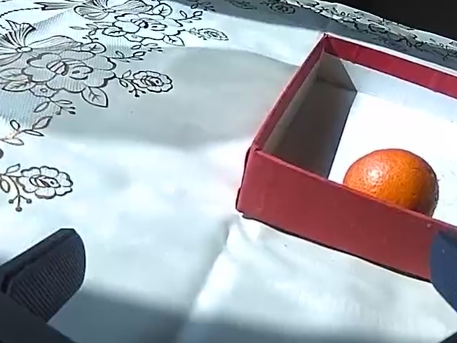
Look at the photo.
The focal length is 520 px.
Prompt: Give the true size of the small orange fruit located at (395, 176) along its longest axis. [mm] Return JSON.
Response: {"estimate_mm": 38}

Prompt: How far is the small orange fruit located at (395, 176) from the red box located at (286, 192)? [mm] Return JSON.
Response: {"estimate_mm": 46}

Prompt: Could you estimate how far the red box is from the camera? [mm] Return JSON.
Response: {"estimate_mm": 216}

